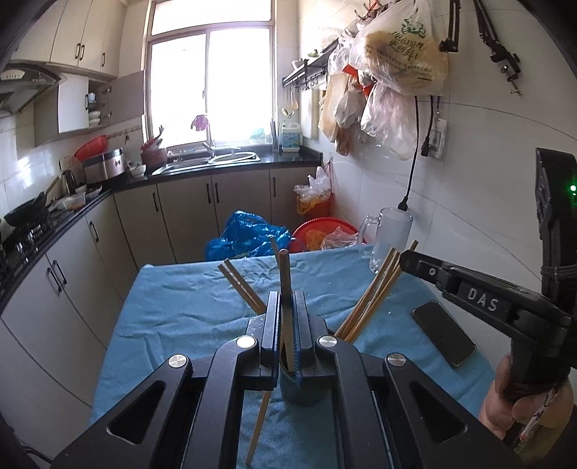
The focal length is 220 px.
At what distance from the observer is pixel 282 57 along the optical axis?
1385 millimetres

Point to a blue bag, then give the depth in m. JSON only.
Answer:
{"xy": [249, 234], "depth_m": 0.870}

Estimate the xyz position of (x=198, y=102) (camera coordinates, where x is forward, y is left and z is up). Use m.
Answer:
(1.519, 0.755, 1.180)

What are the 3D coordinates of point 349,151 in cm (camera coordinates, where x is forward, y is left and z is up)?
(97.1, -30.0, 42.6)

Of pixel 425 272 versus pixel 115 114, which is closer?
pixel 425 272

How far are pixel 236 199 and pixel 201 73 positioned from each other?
123.7 cm

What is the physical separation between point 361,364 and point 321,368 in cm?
1.5

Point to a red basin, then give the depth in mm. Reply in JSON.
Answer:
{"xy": [325, 234], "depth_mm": 985}

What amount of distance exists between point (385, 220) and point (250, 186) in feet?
3.461

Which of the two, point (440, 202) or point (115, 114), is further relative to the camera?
point (115, 114)

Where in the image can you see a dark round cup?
(303,391)

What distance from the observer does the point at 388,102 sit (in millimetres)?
539

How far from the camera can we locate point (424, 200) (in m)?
0.584

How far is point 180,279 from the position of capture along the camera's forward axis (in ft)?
1.569

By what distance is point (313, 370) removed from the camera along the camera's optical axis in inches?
2.67

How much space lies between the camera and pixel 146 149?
1.331 meters

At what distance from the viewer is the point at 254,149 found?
1.729 m

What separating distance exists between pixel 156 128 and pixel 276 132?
3.526ft

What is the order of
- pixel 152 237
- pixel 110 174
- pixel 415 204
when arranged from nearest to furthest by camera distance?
pixel 415 204
pixel 110 174
pixel 152 237

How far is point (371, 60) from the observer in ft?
1.280
